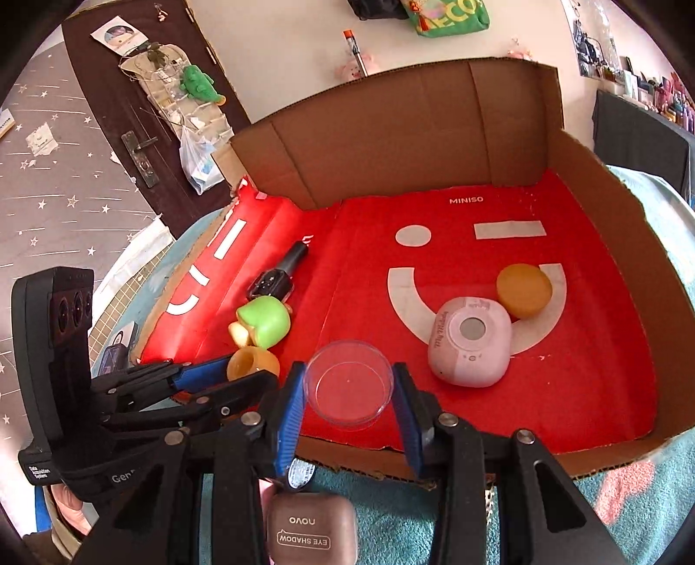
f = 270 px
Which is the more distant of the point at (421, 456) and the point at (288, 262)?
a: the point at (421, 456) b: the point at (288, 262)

b: the point at (288, 262)

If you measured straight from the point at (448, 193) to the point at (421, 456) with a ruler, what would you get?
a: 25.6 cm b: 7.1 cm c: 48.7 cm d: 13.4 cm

a: 25.6 cm

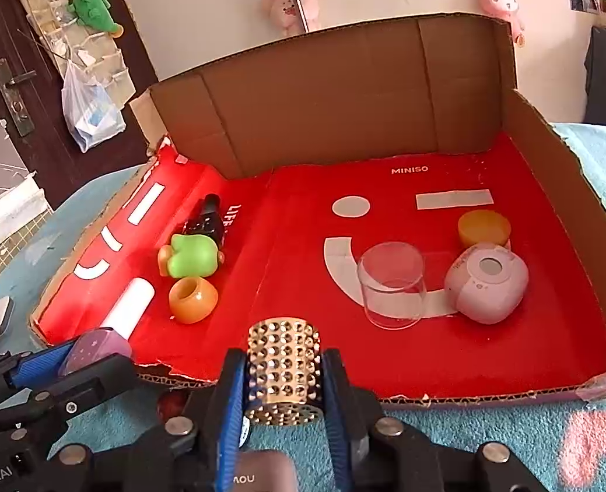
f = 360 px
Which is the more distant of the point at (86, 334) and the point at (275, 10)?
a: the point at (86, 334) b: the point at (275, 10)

b: the point at (275, 10)

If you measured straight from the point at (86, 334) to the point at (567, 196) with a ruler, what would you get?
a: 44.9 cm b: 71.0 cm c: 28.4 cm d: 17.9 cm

c: 28.4 cm

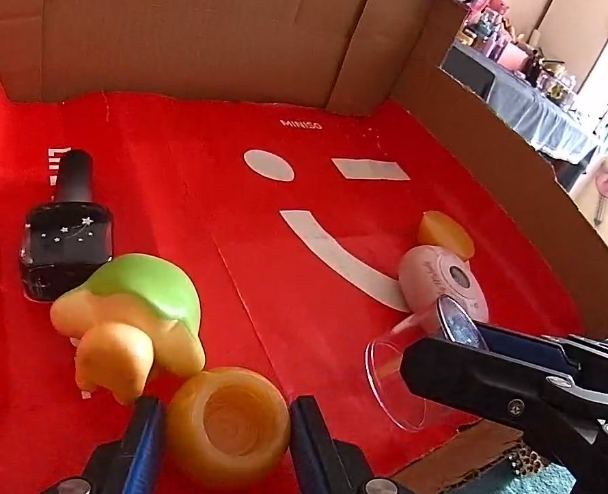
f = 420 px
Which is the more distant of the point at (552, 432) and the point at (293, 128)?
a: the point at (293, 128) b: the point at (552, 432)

a: the point at (293, 128)

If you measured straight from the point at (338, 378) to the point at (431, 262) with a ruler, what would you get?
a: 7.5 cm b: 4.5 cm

a: 7.5 cm

